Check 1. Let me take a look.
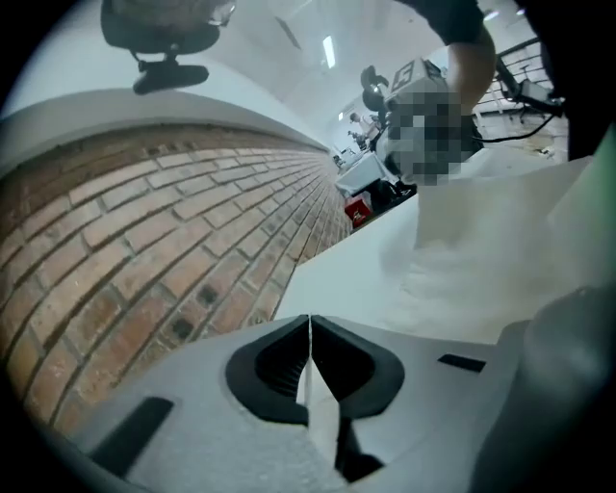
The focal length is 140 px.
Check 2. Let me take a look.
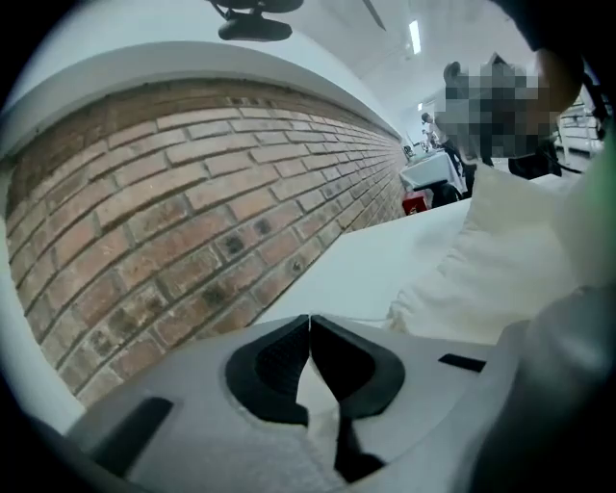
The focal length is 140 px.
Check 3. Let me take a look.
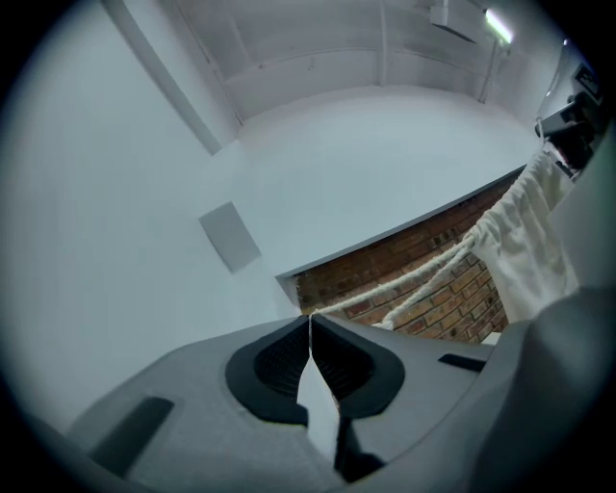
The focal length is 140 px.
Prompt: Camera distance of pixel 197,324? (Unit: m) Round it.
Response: 0.30

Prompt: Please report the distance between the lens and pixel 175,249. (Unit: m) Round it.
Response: 0.32

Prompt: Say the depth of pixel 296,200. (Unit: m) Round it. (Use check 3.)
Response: 0.64

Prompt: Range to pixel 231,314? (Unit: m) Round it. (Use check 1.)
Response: 0.26

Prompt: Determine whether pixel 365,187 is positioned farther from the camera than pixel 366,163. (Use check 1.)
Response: No.

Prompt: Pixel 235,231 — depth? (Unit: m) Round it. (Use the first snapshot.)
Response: 0.37

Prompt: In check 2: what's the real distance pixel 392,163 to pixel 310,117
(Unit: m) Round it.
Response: 1.34

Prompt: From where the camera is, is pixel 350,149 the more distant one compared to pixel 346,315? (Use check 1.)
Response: Yes.

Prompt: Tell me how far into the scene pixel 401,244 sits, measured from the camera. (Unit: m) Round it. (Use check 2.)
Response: 0.24

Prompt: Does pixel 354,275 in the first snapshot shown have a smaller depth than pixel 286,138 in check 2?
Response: Yes.

